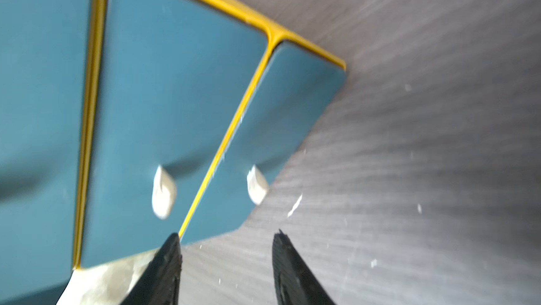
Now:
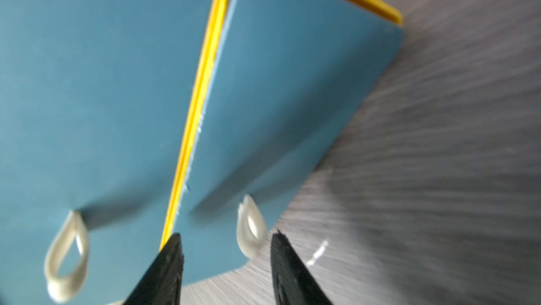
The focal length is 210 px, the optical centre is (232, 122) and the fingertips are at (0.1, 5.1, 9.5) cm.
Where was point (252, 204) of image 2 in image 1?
[258, 172]
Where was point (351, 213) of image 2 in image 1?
[317, 176]
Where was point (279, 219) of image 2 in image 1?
[267, 188]
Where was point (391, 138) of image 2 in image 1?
[339, 129]
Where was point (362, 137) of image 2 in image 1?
[324, 129]
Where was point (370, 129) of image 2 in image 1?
[328, 125]
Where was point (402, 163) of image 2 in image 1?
[345, 143]
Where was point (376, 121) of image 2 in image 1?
[332, 120]
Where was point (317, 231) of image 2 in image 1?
[295, 192]
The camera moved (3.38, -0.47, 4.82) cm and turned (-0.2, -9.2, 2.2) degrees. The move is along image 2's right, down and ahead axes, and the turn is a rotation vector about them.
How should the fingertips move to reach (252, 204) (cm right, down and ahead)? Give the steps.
Match in image 1: (258, 172)
Lens distortion: small
Corrected for the turn = (258, 172) rotated by (0.2, 9.2, -2.2) degrees = (295, 171)
Parallax in x = 295 - 252 = 43 px
Pixels from centre = 295 - 232 = 63 px
Depth = (focal length * move right - pixels from centre * move ahead) / parallax = (210 * 3.38 - 63 * 4.82) / 43 = (709.8 - 303.66) / 43 = 406.14 / 43 = 9.4 cm
Right of the camera: about 0.9 cm
Down from the camera: about 3.4 cm
Offset = (right, down, depth) - fingertips = (0.9, 3.4, 9.4) - (0.1, 5.1, 9.5) = (0.8, -1.7, -0.1) cm
Between the fingers? maybe
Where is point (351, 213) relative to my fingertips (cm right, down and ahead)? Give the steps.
Match in image 1: (317, 176)
Lens distortion: small
Corrected for the turn = (317, 176) rotated by (0.2, 9.2, -2.2) degrees = (362, 176)
Parallax in y = 176 - 213 = -37 px
Pixels from centre = 176 - 122 = 54 px
Depth = (focal length * move down - pixels from centre * move ahead) / parallax = (210 * (-0.47) - 54 * 4.82) / (-37) = (-98.7 - 260.28) / (-37) = -358.98 / (-37) = 9.7 cm
Right of the camera: about 5.5 cm
Down from the camera: about 3.9 cm
Offset = (right, down, depth) - fingertips = (5.5, 3.9, 9.7) - (0.1, 5.1, 9.5) = (5.4, -1.2, 0.2) cm
Between the fingers? no
